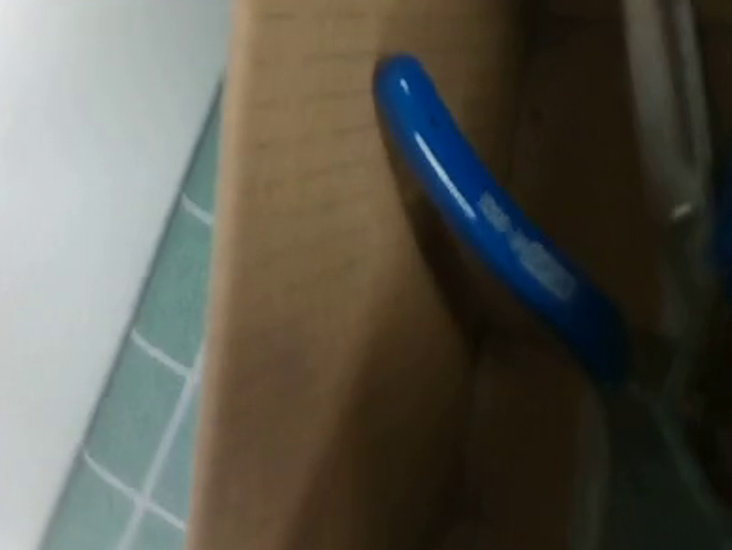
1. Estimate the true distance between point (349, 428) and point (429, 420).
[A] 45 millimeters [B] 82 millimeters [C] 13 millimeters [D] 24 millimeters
A
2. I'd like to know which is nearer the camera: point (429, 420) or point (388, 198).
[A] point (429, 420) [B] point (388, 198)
B
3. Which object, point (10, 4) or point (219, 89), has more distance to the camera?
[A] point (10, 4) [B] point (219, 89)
B
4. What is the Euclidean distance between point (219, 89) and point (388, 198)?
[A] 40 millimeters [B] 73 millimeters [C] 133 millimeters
C
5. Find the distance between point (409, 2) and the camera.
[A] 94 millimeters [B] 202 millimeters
B
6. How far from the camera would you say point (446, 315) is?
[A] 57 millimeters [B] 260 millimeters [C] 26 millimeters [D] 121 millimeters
B
